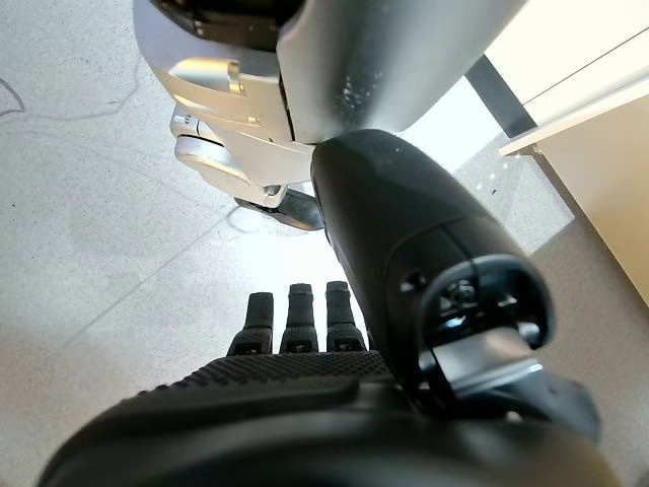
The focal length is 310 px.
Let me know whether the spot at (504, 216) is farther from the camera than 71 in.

Nope.

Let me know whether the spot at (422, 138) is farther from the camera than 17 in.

Yep.

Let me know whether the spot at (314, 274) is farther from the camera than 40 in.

Nope.

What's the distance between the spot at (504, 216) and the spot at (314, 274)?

Somewhere around 52.7 cm.

